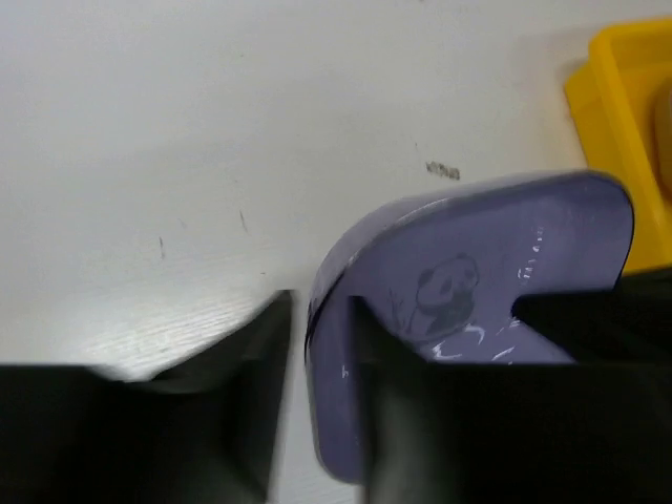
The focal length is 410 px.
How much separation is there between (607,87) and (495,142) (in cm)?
9.0

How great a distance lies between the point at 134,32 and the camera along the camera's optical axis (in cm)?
33.0

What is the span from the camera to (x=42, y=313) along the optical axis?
11.53 inches

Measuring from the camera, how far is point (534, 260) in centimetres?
19.4

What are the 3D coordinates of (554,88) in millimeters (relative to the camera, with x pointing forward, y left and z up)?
(382, -205, 157)

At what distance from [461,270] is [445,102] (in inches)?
8.90

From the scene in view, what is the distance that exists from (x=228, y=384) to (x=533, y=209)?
151 millimetres

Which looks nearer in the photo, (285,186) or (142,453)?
(142,453)

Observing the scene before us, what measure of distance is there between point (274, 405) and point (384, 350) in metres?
0.042

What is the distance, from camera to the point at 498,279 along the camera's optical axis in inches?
7.95

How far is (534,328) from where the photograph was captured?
0.207 metres

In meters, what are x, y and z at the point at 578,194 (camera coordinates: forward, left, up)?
(0.164, -0.097, 0.025)

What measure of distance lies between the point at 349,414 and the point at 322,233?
0.184 meters

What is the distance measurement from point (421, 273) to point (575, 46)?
353mm

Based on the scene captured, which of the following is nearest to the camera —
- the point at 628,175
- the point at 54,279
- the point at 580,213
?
the point at 580,213

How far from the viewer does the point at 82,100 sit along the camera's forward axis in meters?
0.317

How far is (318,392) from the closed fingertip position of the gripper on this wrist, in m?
0.034

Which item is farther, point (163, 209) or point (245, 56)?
point (245, 56)

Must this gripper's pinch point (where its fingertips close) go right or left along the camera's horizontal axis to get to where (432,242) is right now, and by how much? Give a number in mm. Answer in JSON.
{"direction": "right", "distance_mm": 47}

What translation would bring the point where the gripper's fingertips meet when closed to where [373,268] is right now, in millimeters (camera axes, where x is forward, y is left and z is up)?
(16, -21, 12)

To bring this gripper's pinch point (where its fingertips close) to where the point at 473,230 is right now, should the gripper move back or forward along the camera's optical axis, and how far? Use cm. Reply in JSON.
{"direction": "forward", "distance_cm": 3.1}

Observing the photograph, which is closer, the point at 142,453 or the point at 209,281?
the point at 142,453

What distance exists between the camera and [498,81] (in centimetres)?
37.4

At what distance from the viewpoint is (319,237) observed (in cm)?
33.0

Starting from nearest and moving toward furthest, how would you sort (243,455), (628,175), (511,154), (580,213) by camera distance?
(243,455)
(580,213)
(628,175)
(511,154)

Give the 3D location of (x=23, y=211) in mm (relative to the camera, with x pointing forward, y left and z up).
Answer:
(300, 230, 33)

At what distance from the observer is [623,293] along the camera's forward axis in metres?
0.174
